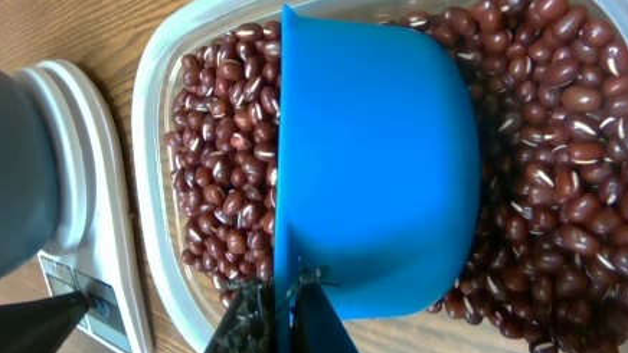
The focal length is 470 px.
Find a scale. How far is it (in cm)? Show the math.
Pixel: (88, 262)
Edges: (55, 61), (102, 343)
Apparent size = sqrt((102 - 55)^2 + (343 - 61)^2) = 286 px
Physical size: about 21.7 cm
Depth = focal length * physical size / apparent size = 470 * 21.7 / 286 = 35.7 cm
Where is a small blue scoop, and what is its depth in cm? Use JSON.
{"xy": [379, 163], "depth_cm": 9.0}
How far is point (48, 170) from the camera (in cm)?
29.9
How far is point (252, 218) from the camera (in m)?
0.136
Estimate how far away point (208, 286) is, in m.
0.168
